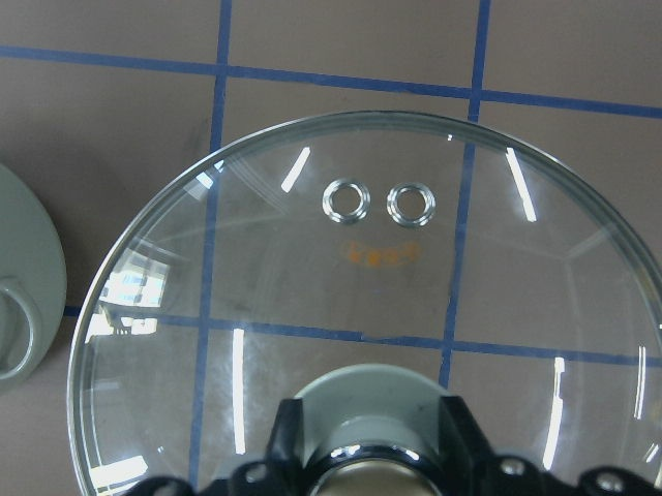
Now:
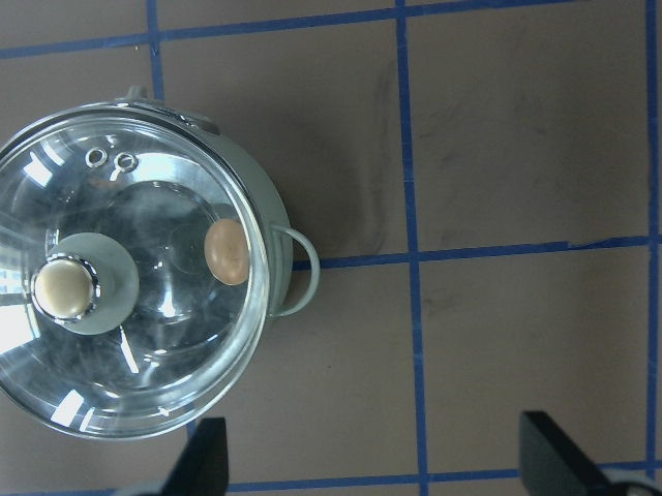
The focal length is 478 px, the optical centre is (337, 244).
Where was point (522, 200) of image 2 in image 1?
[321, 284]
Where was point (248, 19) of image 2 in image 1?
[64, 48]
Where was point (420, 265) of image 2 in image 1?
[210, 332]
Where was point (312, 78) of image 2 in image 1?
[122, 121]
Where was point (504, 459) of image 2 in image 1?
out of view
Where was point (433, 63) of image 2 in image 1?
[249, 129]
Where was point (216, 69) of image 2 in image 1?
[24, 94]
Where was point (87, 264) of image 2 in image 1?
out of view
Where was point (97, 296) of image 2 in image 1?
out of view
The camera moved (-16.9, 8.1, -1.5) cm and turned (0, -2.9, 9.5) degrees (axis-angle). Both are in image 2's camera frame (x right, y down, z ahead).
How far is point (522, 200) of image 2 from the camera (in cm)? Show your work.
In image 1: (321, 284)
Lens distortion: small
Corrected for the turn = (321, 284) rotated by (0, 2.9, -9.5) degrees = (352, 284)
Disparity in x = 352 - 522 = -170 px
Pixels from centre = 352 - 337 = 15 px
Depth = (focal length · move right - pixels from centre · move ahead) / disparity = (478 · (-16.9) - 15 · (-1.5)) / (-170) = (-8078.2 - (-22.5)) / (-170) = -8055.7 / (-170) = 47.4 cm
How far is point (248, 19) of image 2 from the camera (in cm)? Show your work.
In image 1: (64, 48)
Lens distortion: small
Corrected for the turn = (64, 48) rotated by (0, 2.9, -9.5) degrees = (68, 98)
Disparity in x = 68 - 248 = -180 px
Pixels from centre = 68 - 337 = -269 px
Depth = (focal length · move right - pixels from centre · move ahead) / disparity = (478 · (-16.9) - (-269) · (-1.5)) / (-180) = (-8078.2 - 403.5) / (-180) = -8481.7 / (-180) = 47.1 cm
